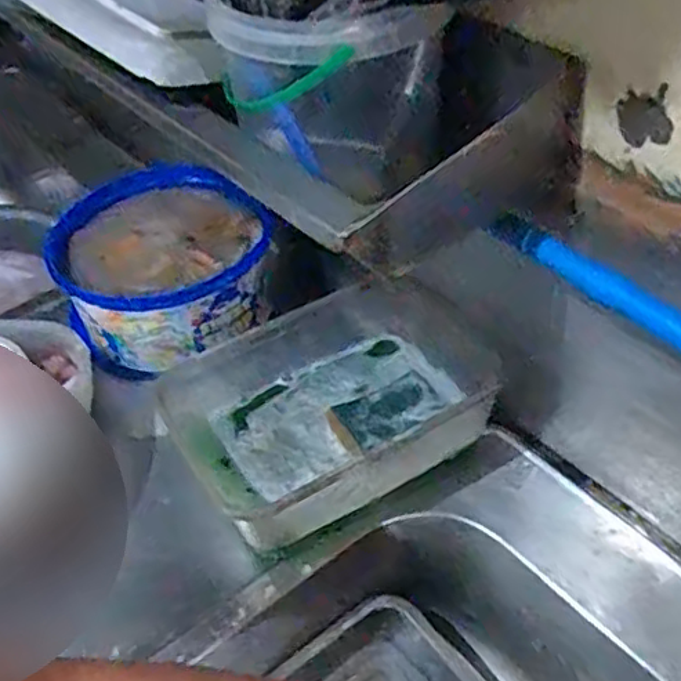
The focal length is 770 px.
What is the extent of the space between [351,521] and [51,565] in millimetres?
268

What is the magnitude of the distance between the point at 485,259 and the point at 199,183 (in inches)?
12.02

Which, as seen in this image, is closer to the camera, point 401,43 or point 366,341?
point 401,43

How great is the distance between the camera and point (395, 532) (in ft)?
2.14

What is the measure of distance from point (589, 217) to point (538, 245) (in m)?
0.04

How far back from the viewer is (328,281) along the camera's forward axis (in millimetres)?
776

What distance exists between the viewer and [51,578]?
26.03 inches

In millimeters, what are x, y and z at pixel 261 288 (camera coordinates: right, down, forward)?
(-78, -51, 765)

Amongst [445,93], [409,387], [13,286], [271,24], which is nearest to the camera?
[271,24]

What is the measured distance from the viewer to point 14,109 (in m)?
1.04

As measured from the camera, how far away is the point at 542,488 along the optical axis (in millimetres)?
658

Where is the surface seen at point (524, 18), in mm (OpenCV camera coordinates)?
(112, -196, 495)

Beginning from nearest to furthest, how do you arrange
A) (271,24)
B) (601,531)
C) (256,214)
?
(271,24) → (601,531) → (256,214)

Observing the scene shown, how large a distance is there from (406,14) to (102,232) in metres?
0.44

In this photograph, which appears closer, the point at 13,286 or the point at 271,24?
the point at 271,24

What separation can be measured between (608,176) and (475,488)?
0.925 ft

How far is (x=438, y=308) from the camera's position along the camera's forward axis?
0.74 m

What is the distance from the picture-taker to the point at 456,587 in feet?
2.26

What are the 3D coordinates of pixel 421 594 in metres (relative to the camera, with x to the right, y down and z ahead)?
(0.074, 0.232, 0.693)

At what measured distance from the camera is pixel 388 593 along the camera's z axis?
687 mm

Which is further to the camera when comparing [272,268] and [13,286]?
[13,286]

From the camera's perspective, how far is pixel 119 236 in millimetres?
776

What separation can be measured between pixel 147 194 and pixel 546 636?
0.59 meters
